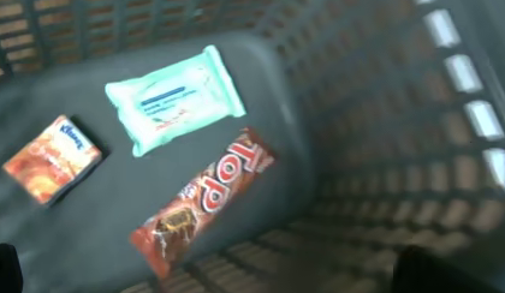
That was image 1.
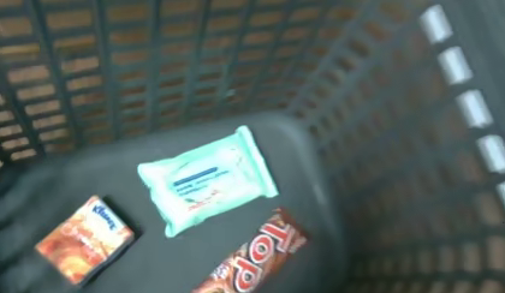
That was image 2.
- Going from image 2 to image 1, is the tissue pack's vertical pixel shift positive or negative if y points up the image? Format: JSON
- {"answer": "positive"}
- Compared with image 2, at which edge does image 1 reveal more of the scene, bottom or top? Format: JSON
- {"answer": "bottom"}
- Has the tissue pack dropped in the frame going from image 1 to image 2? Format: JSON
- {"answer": "yes"}
